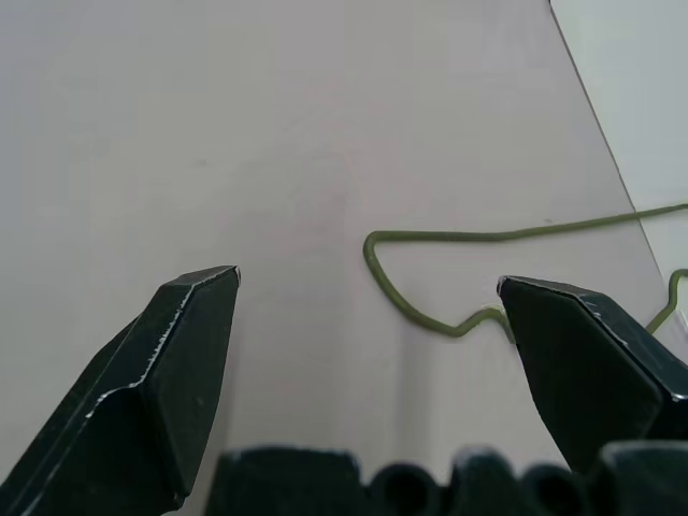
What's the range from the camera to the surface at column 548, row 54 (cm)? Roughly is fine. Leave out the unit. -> 28
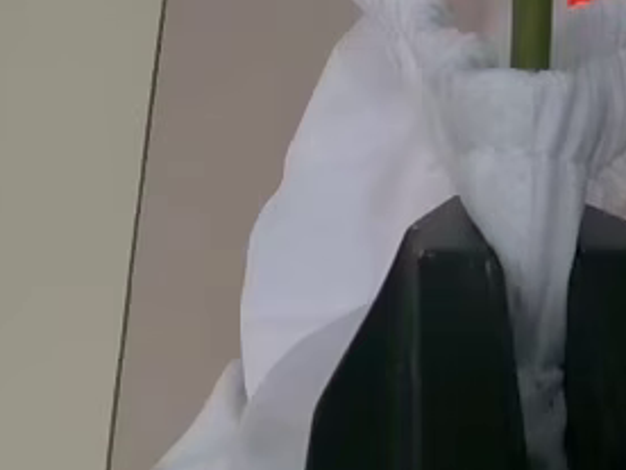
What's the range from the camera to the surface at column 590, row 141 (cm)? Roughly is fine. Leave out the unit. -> 8
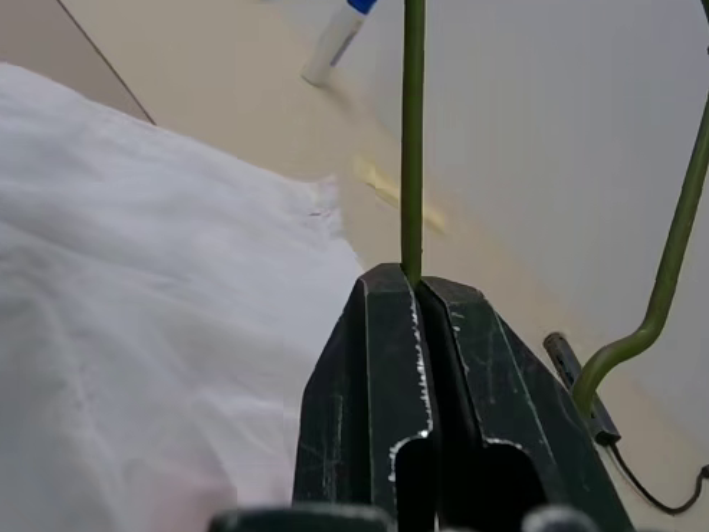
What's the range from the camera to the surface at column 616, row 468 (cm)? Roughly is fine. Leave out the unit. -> 47
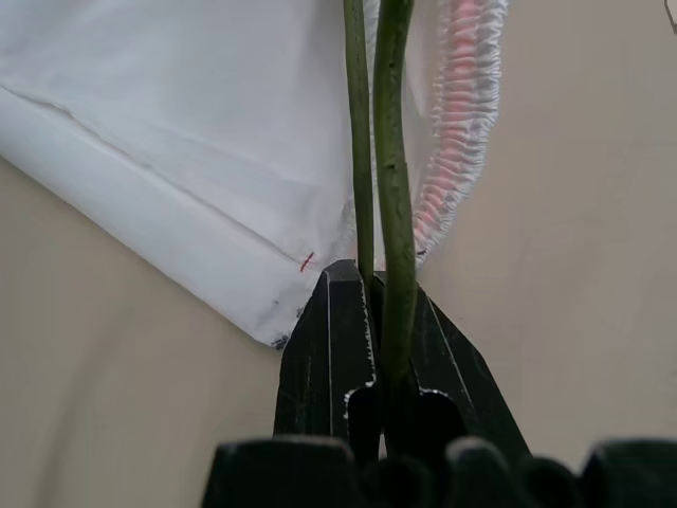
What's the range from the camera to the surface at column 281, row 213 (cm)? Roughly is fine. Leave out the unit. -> 16
